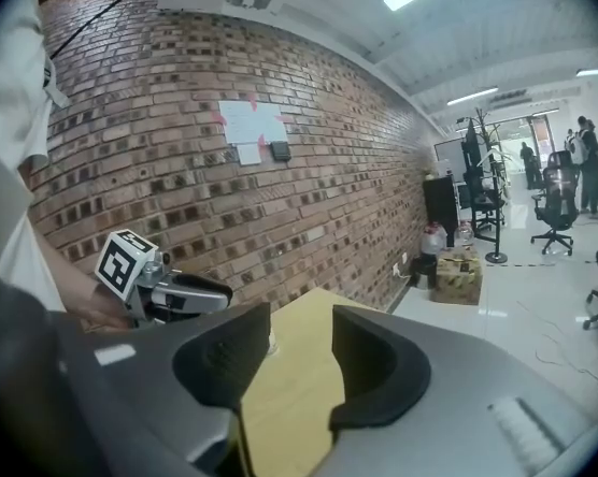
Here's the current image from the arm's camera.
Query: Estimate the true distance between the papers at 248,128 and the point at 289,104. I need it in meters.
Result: 0.307 m
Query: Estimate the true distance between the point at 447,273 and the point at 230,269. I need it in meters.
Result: 1.606 m
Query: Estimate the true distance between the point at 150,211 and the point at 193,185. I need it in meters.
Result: 0.174 m
